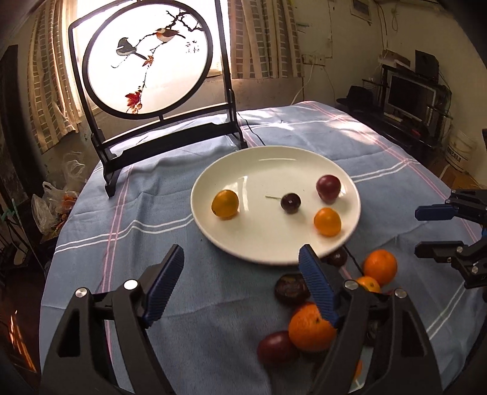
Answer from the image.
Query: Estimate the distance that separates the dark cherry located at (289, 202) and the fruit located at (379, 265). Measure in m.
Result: Straight line: 0.148 m.
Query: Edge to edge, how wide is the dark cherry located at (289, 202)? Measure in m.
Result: Around 0.029 m, I'd say.
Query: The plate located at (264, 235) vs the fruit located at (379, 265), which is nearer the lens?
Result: The fruit is closer.
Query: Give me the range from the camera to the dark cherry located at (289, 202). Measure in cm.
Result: Looks like 25.4 cm.
